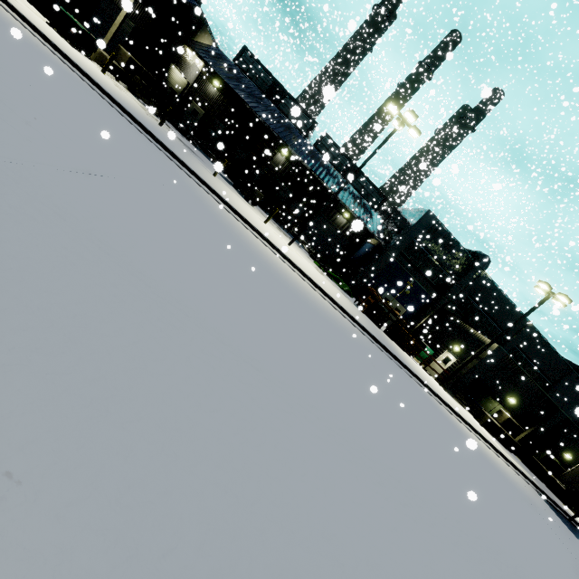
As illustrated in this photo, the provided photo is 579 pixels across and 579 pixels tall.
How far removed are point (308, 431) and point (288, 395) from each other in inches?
22.5

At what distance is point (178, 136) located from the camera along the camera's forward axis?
71.7 ft

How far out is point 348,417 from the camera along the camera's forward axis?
5.44 m

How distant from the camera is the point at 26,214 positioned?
10.5 ft

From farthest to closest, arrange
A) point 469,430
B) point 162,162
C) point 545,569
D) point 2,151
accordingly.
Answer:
point 469,430 → point 162,162 → point 545,569 → point 2,151

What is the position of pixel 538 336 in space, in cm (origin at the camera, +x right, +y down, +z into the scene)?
(2540, 484, 2950)

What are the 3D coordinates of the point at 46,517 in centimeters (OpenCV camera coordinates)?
(-128, 120, 153)

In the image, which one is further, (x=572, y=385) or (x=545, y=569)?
(x=572, y=385)

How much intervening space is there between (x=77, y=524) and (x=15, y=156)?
4632mm

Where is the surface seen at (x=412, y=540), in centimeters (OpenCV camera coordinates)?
(164, 336, 387)

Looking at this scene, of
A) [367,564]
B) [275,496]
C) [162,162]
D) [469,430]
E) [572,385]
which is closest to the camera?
[275,496]

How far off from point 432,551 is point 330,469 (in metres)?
2.02

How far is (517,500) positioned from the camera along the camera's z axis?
11.5 meters

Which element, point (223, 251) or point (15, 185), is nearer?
point (15, 185)

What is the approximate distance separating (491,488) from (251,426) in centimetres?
1102

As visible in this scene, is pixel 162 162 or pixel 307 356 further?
pixel 162 162

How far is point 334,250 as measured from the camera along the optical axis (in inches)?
1350

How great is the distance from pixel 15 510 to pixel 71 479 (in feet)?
0.88

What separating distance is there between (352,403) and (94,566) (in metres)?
5.27

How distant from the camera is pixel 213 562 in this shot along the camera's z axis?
76.6 inches

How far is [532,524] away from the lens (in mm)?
10148

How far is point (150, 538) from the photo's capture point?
70.2 inches

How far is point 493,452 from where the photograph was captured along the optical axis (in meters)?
17.1
